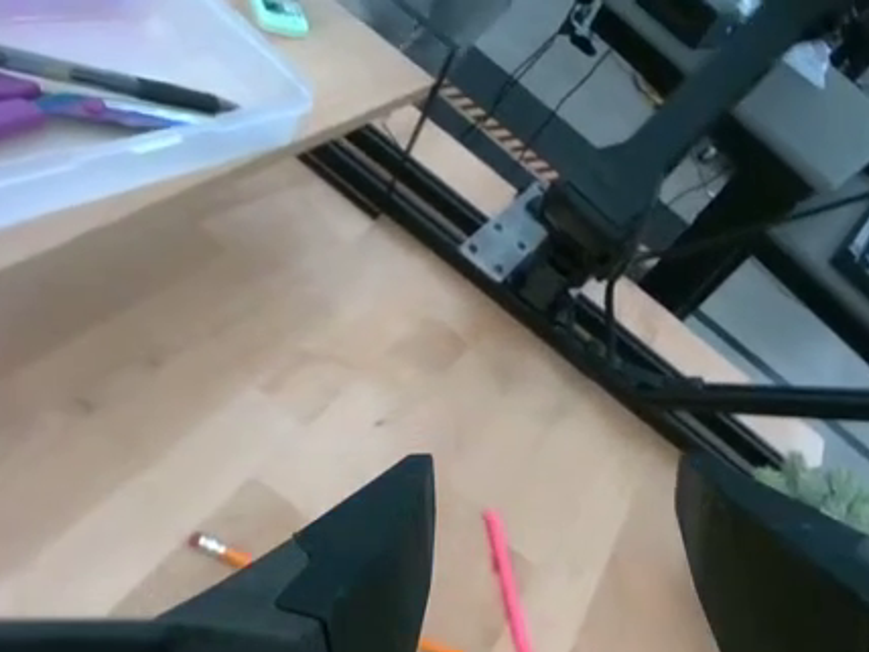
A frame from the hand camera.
- The orange pencil at pixel (x=222, y=549), relative to the gripper: left side or right side?
- Left
- How do I reposition the tool tip sideways and up or down so it's aimed at the black pen at pixel (x=70, y=74)? Report lengths in mm.
- Left by 212 mm / up by 82 mm
- how far do I still have to push forward to be even with the orange pencil at pixel (x=222, y=549)
Report lengths in mm.
- 219 mm
- Tell me how much farther the gripper must advance to line up with the pink pen at pixel (x=522, y=648). Report lengths in mm.
- 243 mm
- How far is the black pen at pixel (x=70, y=74) in front of your fingers, counting only the gripper's forward direction? Report lengths in mm.
- 236 mm
- As viewed from the wrist camera, by how much is the pink pen at pixel (x=522, y=648) above or below the gripper's line? Report lengths in mm.
- Down by 259 mm
